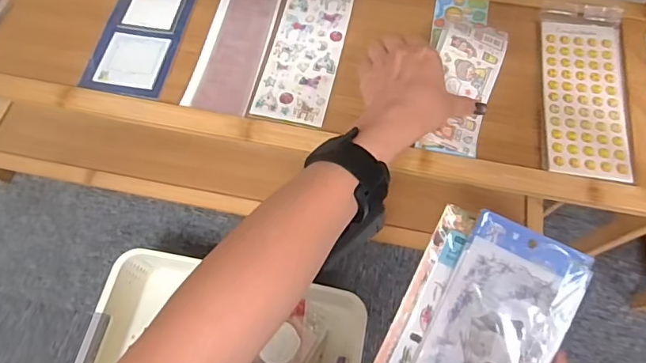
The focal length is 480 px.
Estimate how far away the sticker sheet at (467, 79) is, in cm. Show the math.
Opposite edges: (478, 24), (441, 153)
Physical span: about 12.8 cm
Span in pixels = sqrt((478 - 441)^2 + (153 - 24)^2) = 134 px
Depth = focal length * physical span / span in pixels = 480 * 12.8 / 134 = 45.9 cm
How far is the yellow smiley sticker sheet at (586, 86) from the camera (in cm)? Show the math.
Opposite edges: (585, 10), (601, 180)
Physical span: about 16.4 cm
Span in pixels = sqrt((601 - 585)^2 + (180 - 10)^2) = 171 px
Depth = focal length * physical span / span in pixels = 480 * 16.4 / 171 = 46.0 cm
